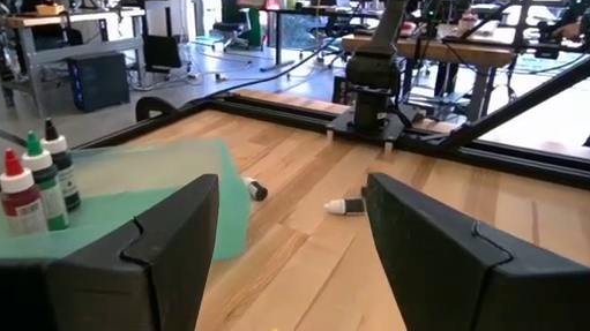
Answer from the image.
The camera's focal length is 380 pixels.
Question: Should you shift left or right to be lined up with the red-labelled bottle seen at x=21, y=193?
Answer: Left!

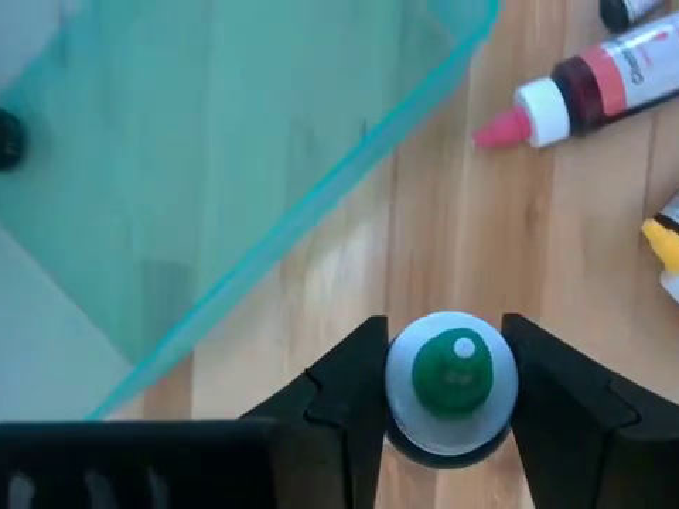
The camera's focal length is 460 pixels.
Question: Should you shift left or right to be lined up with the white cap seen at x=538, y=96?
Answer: Right!

